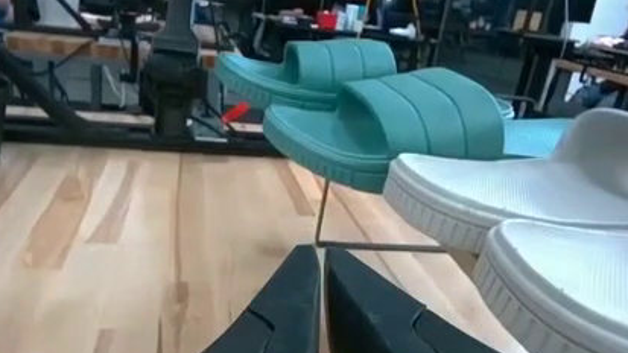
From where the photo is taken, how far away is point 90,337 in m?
0.356

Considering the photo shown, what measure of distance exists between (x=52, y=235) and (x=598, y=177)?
18.30 inches

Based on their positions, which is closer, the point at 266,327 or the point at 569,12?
the point at 266,327

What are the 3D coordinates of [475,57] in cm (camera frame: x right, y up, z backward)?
(153.5, 114.3, -484.4)

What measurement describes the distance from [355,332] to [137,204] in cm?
52.7

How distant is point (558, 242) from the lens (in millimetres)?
192

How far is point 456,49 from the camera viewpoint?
491.4 cm

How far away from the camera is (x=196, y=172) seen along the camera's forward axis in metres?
0.683

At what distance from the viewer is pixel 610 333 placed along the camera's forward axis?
15.3 cm

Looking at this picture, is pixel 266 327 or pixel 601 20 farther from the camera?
pixel 601 20

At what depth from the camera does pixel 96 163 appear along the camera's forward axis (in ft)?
2.162

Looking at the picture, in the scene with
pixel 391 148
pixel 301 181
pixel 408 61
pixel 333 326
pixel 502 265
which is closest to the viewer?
pixel 333 326

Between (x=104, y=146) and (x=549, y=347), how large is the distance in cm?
69.1

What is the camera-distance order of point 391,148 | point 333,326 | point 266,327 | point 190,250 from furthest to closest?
1. point 190,250
2. point 391,148
3. point 333,326
4. point 266,327

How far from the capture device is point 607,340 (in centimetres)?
15.2

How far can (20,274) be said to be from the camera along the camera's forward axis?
1.342 ft

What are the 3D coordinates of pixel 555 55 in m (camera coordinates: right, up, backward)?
(1.969, 0.988, -4.157)

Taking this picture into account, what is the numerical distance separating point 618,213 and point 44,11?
6.487ft

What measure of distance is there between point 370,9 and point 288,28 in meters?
0.822

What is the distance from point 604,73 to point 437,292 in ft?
11.933

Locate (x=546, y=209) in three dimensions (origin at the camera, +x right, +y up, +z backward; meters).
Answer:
(0.107, -0.015, -0.234)

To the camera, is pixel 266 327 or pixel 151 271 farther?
pixel 151 271

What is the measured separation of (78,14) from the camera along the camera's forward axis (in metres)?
1.742
